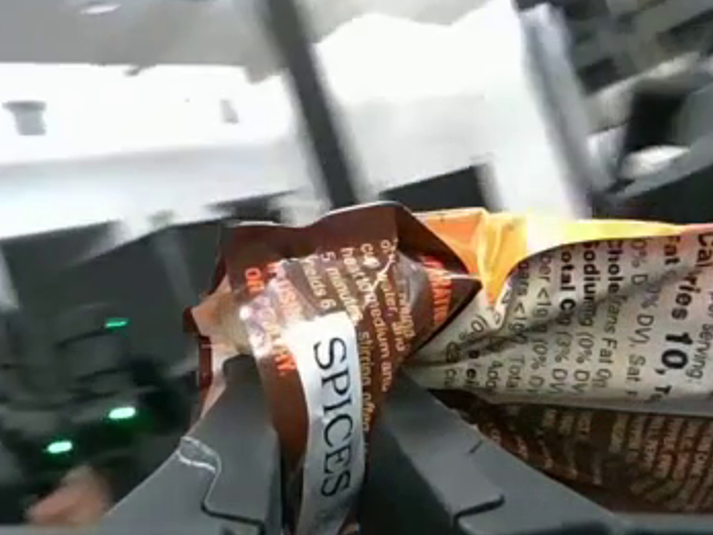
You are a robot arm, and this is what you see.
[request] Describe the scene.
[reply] A dark gripper holds a crumpled, shiny brown and orange packet with printed text and a white label reading "SPICES". Behind it is a blurry indoor space with bright white areas, dark shapes and a few glowing green lights. The view is tilted and the background looks motion-blurred.
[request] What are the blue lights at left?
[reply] The glowing lights on the left are green, not blue.
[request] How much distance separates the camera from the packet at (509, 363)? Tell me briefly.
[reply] Its depth is about 0.112 m.
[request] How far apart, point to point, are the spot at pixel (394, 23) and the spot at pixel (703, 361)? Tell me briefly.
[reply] Somewhere around 4.700 m.
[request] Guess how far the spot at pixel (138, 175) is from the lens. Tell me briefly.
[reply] Around 4.146 m.
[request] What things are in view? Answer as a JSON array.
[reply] ["brown and orange packet", "white label reading SPICES", "dark gripper fingers", "green lights", "dark pole"]
